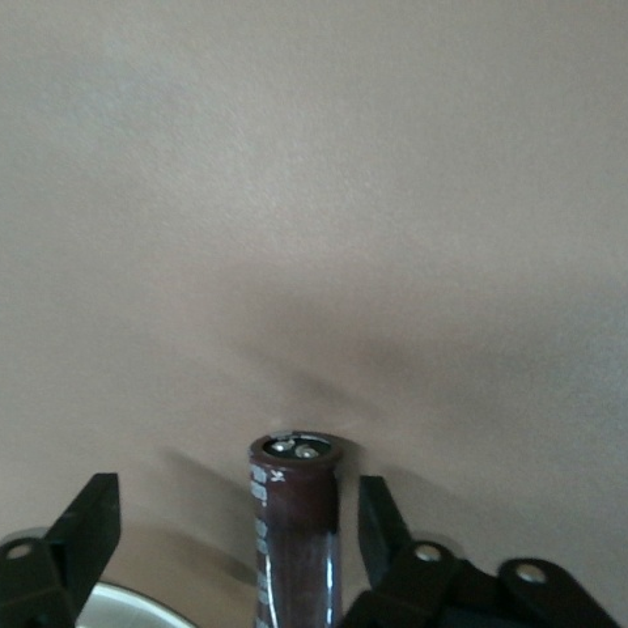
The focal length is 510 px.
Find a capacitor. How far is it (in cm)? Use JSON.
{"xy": [296, 523], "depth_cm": 14.7}
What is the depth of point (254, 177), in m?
0.163
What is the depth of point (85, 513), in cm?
12.9
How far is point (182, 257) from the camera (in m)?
0.171
